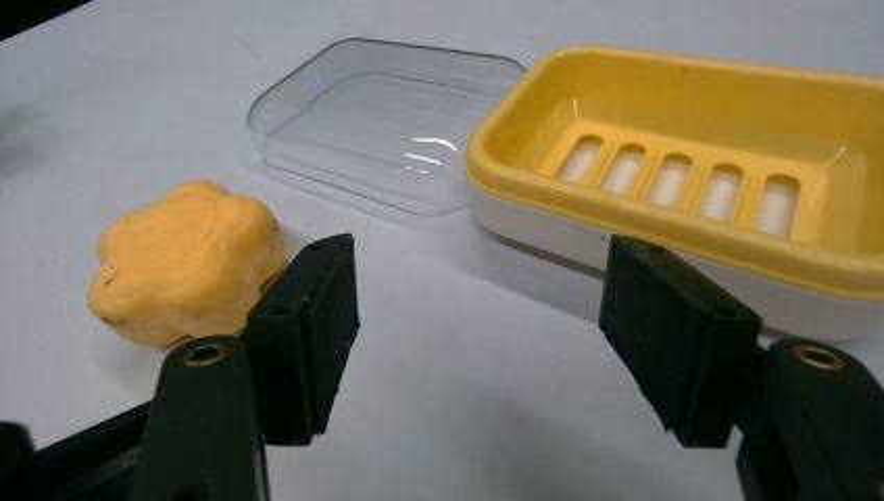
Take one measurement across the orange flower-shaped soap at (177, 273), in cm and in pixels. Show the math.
Physical size ~ 5.9 cm
Opposite edges: (133, 340), (231, 193)
Size in pixels = sqrt((231 - 133)**2 + (340 - 193)**2) = 177 px
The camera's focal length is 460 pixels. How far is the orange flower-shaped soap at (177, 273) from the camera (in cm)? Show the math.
Depth = focal length * physical size / size in pixels = 460 * 5.9 / 177 = 15.3 cm
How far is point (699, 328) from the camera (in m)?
0.069
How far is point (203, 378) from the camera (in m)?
0.060
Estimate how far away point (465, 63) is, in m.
0.270
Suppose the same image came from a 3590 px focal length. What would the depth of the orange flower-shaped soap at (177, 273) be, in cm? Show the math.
Depth = focal length * physical size / size in pixels = 3590 * 5.9 / 177 = 119.7 cm
